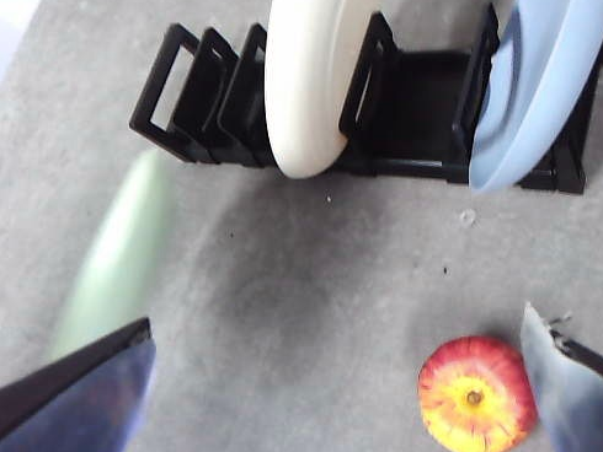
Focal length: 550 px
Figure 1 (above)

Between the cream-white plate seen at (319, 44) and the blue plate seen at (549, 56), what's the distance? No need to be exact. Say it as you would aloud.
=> Fourteen centimetres.
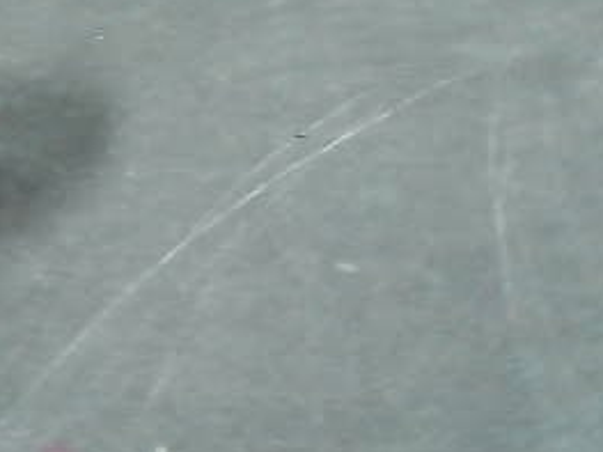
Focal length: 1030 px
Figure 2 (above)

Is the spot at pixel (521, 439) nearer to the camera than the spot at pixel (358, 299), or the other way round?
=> The spot at pixel (521, 439).
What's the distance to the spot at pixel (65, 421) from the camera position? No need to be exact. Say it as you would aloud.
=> Thirty-one centimetres.
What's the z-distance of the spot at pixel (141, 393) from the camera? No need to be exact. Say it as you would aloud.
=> Thirty-three centimetres.
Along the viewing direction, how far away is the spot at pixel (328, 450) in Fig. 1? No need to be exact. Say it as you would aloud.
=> Forty-one centimetres.
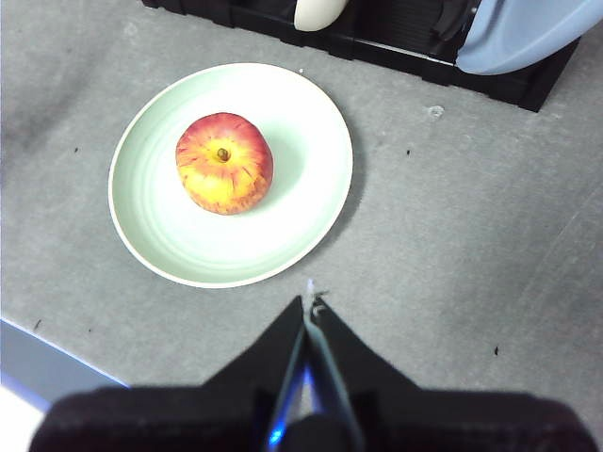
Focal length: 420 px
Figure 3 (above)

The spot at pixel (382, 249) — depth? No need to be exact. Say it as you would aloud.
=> Thirty-three centimetres.
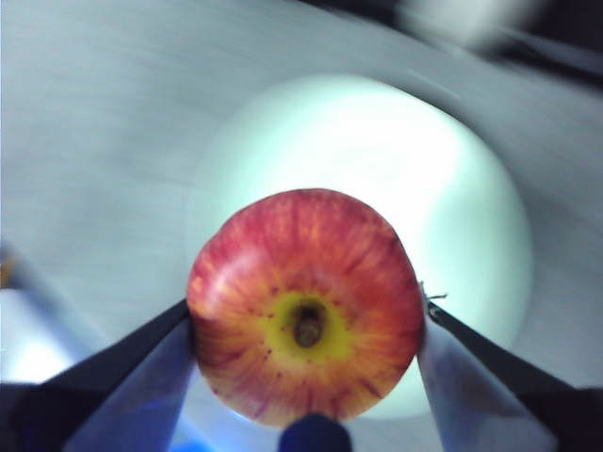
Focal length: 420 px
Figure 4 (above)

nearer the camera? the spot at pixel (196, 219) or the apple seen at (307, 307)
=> The apple seen at (307, 307).
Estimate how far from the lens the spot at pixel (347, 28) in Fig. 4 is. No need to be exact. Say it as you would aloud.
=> Thirty-one centimetres.
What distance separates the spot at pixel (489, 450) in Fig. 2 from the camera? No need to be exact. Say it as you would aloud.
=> Thirty-two centimetres.
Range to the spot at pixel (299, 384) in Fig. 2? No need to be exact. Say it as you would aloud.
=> Thirty-four centimetres.
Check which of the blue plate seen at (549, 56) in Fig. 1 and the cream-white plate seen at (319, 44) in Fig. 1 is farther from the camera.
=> The cream-white plate.
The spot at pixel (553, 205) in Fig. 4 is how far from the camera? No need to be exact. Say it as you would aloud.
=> Twenty-five centimetres.
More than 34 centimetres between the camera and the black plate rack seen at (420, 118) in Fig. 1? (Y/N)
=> Y.
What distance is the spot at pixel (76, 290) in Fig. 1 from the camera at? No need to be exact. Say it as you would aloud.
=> Sixty-two centimetres.
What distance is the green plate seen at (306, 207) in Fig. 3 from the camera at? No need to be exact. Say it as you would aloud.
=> Thirty-five centimetres.
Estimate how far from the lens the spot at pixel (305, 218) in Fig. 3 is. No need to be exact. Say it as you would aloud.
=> Thirty-four centimetres.
